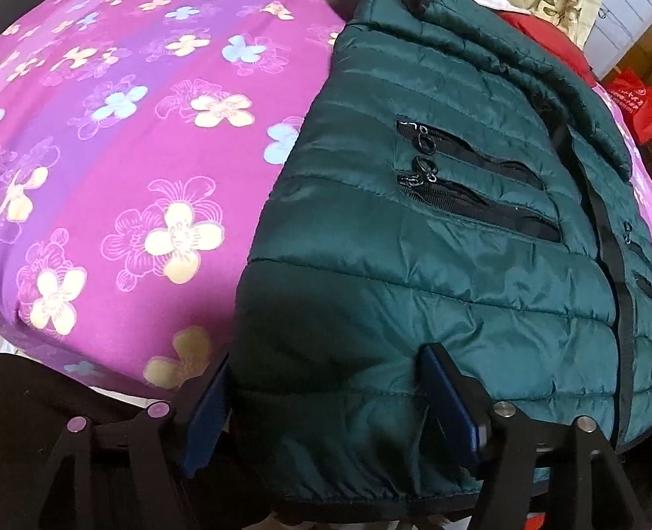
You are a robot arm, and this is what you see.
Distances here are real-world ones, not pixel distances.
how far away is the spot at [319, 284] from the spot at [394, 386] Close to 4.5 cm.
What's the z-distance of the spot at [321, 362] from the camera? The spot at [321, 362] sits about 9.9 cm away.
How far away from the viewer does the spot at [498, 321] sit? Somewhere near 11.7 cm.
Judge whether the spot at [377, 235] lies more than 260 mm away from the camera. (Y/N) N
